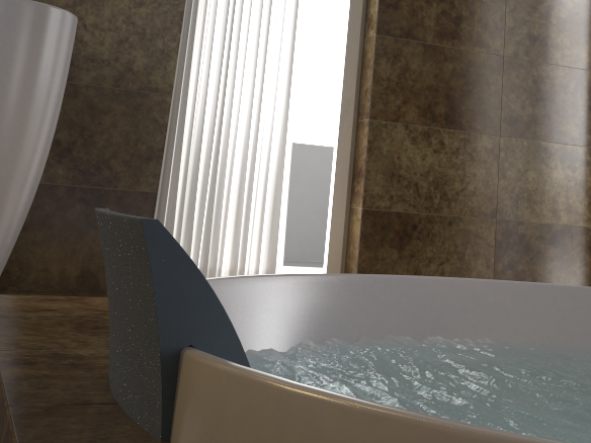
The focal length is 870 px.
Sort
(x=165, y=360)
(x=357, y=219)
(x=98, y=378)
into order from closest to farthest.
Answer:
(x=165, y=360), (x=98, y=378), (x=357, y=219)

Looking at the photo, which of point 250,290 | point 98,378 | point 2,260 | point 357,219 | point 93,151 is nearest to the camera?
point 98,378

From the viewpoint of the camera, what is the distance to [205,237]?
131 inches

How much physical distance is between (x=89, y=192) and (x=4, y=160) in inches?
20.4

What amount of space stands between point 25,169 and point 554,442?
2.39 meters

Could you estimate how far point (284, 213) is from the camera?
347 centimetres

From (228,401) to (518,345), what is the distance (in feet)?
4.53

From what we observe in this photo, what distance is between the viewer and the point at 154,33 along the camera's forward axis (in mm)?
3262

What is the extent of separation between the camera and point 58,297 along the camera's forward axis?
2002 mm

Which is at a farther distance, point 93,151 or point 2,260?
point 93,151

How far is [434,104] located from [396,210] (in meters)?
0.48

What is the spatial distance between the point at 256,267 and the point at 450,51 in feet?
4.04

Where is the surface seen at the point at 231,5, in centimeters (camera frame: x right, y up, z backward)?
(-26, 82, -334)

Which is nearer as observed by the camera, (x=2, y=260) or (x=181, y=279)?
(x=181, y=279)

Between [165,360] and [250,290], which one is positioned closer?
[165,360]

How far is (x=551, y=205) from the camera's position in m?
3.90

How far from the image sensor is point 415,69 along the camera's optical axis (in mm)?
3644

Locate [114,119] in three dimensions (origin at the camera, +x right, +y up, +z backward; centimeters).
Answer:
(-65, 37, -323)

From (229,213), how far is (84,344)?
77.1 inches

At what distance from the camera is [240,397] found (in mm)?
841

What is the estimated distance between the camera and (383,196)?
11.9 ft

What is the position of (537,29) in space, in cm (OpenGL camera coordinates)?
(110, 85, -385)

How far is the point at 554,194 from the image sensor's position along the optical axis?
12.8 feet
